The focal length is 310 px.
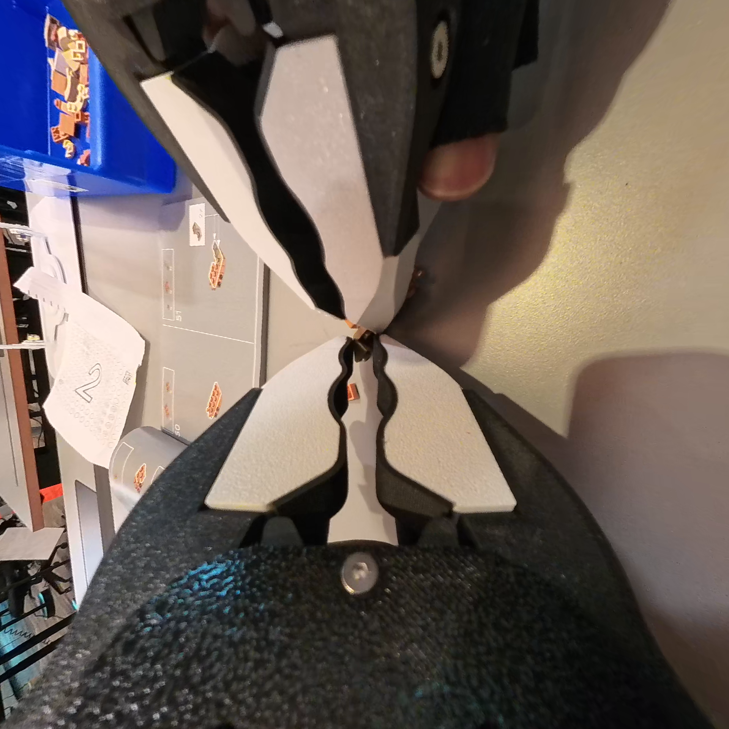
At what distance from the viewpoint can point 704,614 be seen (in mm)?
96

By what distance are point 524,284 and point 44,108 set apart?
52.7 cm

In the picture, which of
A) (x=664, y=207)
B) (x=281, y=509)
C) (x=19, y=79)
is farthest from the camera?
(x=19, y=79)

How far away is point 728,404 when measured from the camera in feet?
0.292

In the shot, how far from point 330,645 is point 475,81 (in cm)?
10.0

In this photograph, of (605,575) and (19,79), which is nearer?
(605,575)

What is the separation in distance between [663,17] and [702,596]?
0.174 metres

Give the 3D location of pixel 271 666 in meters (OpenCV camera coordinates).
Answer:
(-0.012, 0.039, 0.040)

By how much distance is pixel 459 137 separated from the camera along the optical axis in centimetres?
6.7

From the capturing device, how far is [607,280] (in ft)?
0.332

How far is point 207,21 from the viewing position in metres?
0.072

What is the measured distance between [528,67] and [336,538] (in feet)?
0.747

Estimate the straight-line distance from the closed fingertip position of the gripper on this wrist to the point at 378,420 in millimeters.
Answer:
41

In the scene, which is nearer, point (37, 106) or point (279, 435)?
point (279, 435)

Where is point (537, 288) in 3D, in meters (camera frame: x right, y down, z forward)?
(0.063, -0.028, 0.112)

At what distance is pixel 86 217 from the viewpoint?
32.2 centimetres

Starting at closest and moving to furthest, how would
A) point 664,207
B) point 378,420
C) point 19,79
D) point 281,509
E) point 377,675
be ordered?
point 377,675
point 281,509
point 664,207
point 378,420
point 19,79

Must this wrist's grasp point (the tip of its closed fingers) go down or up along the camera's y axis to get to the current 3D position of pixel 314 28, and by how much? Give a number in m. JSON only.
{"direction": "up", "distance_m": 0.042}

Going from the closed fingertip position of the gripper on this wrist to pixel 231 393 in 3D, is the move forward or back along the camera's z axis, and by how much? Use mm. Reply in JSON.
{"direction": "forward", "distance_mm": 68}

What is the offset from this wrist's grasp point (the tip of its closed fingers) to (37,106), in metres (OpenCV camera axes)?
(-0.352, -0.267, 0.186)

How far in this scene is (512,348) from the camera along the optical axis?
0.388ft

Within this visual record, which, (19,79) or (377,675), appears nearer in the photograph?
(377,675)

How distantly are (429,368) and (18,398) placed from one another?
5.565 ft

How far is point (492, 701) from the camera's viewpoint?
0.123 feet

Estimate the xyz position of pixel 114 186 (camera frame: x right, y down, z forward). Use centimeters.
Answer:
(-18.0, -12.8, 22.1)

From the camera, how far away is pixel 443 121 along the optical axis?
0.214 feet

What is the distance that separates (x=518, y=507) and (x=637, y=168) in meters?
0.109
